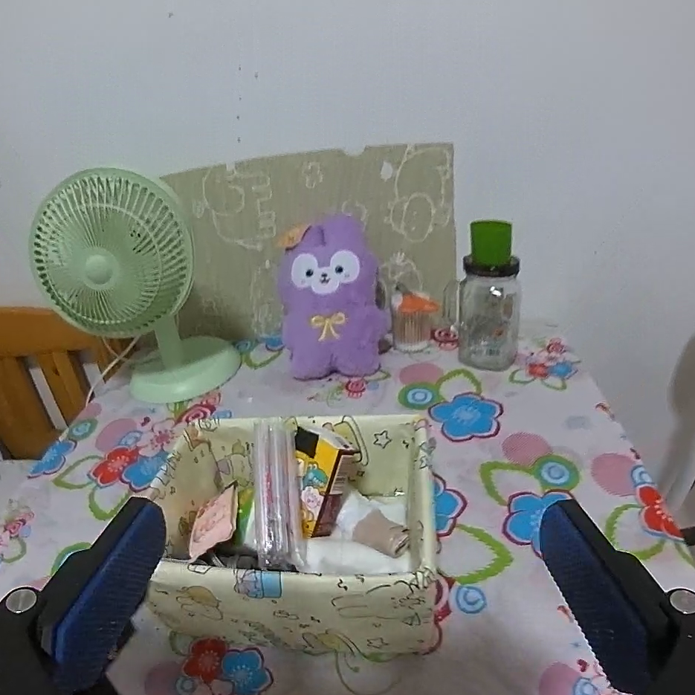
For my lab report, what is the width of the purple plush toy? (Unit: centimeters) About 12.4 cm.
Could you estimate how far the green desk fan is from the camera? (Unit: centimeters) Around 43.8 cm.
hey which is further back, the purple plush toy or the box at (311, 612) The purple plush toy.
